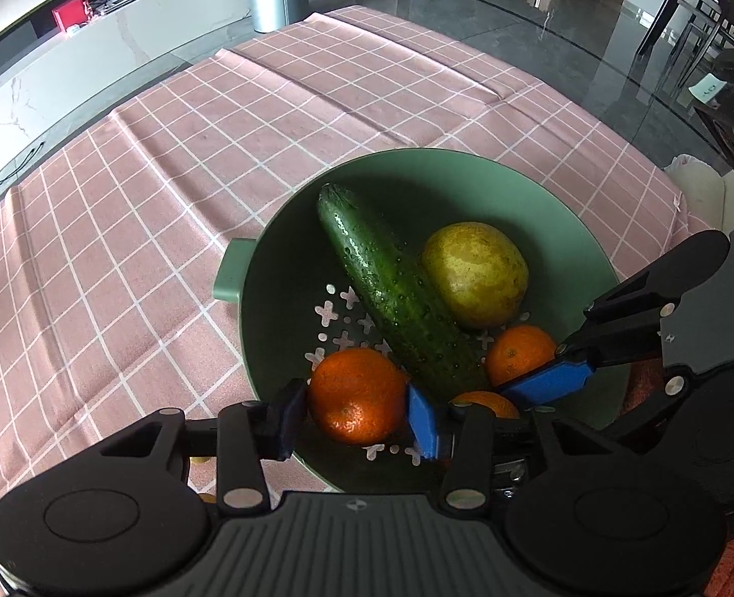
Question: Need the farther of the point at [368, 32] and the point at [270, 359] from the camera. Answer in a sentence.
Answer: The point at [368, 32] is the farther one.

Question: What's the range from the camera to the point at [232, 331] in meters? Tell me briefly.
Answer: 0.234m.

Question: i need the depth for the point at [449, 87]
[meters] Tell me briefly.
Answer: Maybe 0.382m.

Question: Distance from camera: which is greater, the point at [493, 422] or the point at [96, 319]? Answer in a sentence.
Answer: It's the point at [96, 319].

